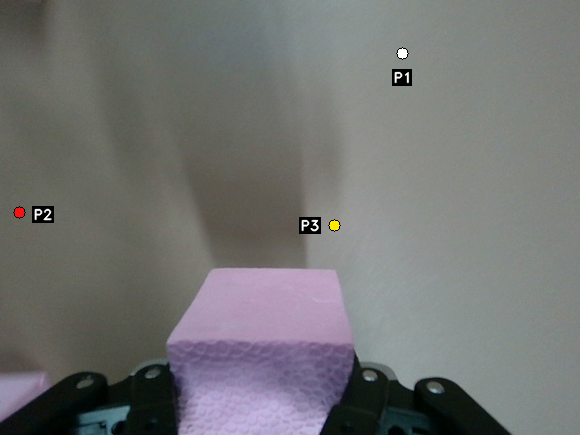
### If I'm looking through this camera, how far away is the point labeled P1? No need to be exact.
about 207 millimetres

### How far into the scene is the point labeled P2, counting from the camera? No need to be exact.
about 240 millimetres

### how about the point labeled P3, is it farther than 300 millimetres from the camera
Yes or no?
no

